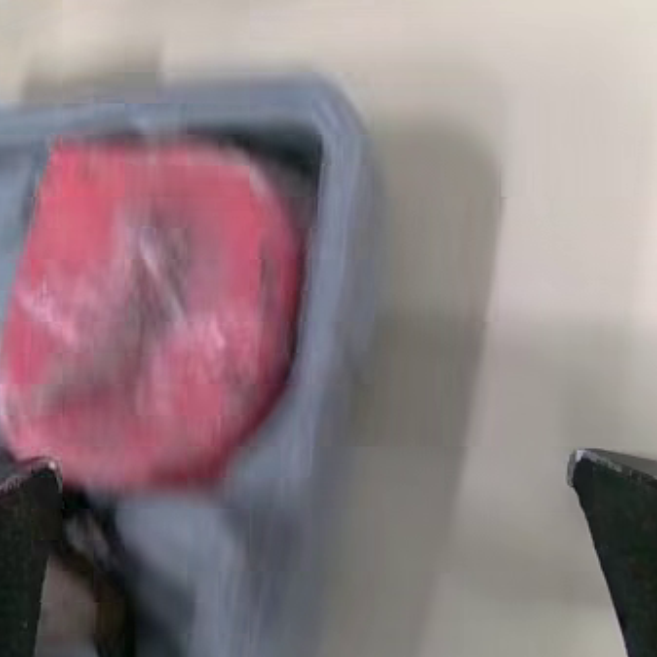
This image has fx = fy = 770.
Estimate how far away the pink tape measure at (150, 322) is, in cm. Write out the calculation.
Real size ≈ 5.7 cm
Edges: (119, 492), (183, 143)
Size in pixels = √((183 - 119)² + (492 - 143)²) = 355 px
Depth = focal length · real size / size in pixels = 770 · 5.7 / 355 = 12.4 cm
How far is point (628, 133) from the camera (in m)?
0.10
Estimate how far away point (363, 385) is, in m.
0.12
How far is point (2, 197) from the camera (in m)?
0.15
